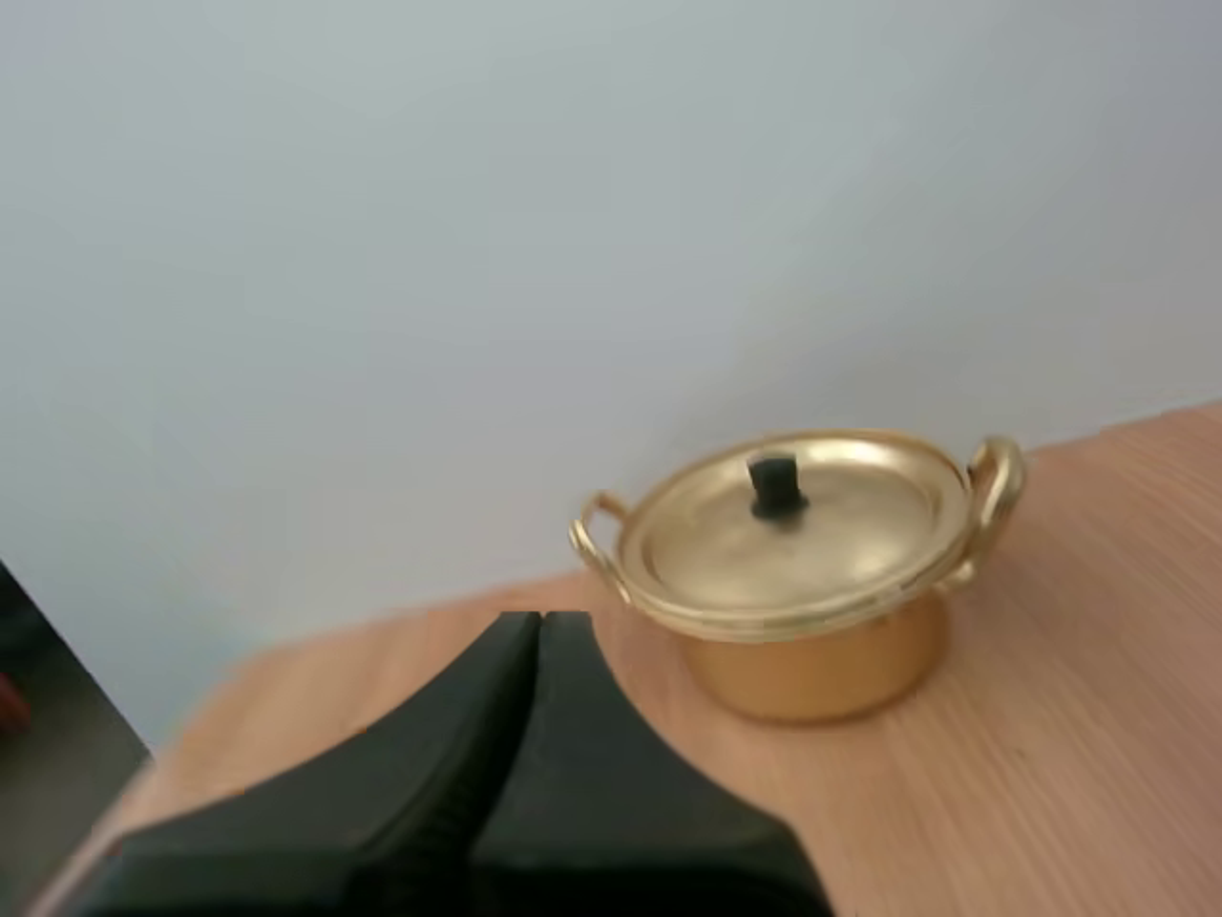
### Give the depth of the black knob relative to the camera. Use a full sentence.
The estimated depth of the black knob from the camera is 338 millimeters.

### What's the minimum gripper opening that fits around the gold pot? Use a full sentence.
The gold pot is roughly 163 millimeters across.

### The gold pot — depth? Use a full sentence.
The gold pot is at a depth of 318 millimeters.

